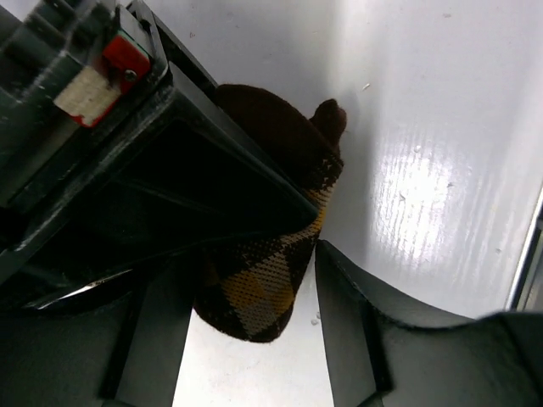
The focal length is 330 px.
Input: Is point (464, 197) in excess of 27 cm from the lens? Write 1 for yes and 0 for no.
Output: 0
